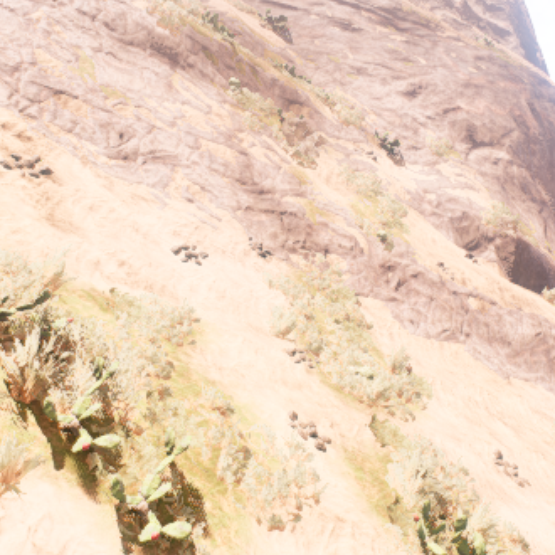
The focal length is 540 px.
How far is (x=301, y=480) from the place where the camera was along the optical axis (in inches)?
210

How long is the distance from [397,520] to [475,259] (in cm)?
969

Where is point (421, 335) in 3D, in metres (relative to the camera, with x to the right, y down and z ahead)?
(2.86, 1.07, 10.96)

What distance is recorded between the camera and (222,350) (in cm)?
690

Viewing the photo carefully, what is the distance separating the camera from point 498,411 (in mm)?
10125

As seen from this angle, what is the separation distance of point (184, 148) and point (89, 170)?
2.20m

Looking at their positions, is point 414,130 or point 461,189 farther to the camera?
point 414,130

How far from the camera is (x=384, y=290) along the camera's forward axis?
11.2 metres

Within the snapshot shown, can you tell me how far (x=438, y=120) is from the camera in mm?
18363

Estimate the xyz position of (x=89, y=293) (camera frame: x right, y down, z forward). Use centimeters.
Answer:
(-216, 14, 632)

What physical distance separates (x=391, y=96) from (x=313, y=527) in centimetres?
1616

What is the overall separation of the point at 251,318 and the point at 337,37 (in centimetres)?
1523

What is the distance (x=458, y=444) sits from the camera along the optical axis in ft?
26.9

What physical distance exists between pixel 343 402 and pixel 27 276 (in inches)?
166

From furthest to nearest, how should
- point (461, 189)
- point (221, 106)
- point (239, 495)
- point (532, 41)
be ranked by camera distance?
1. point (532, 41)
2. point (461, 189)
3. point (221, 106)
4. point (239, 495)

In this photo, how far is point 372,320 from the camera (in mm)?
10423

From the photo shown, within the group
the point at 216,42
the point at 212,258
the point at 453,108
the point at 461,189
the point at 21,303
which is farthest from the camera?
the point at 453,108

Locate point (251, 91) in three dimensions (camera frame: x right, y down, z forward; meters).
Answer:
(-0.69, -4.94, 13.62)

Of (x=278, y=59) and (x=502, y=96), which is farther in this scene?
(x=502, y=96)

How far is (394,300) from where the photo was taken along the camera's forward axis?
11.2 m

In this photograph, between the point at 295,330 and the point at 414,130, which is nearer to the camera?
the point at 295,330

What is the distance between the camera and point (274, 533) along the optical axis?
470 centimetres

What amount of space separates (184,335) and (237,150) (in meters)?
5.86
